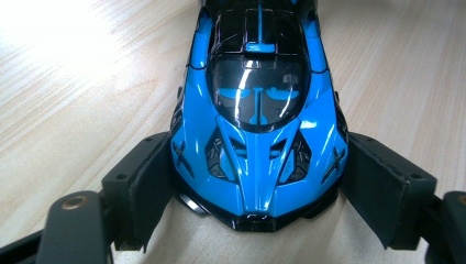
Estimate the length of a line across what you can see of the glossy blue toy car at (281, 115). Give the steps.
Physical size ≈ 6.1 cm
Endpoints: (174, 115), (342, 115)
Size in pixels = 342 - 174 = 168 px
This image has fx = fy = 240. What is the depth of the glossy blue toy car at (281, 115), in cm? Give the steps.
Depth = focal length * physical size / size in pixels = 240 * 6.1 / 168 = 8.7 cm
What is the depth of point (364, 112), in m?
0.125
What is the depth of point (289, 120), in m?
0.084
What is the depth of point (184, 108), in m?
0.086
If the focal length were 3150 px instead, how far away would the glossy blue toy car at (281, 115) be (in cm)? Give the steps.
Depth = focal length * physical size / size in pixels = 3150 * 6.1 / 168 = 114.4 cm
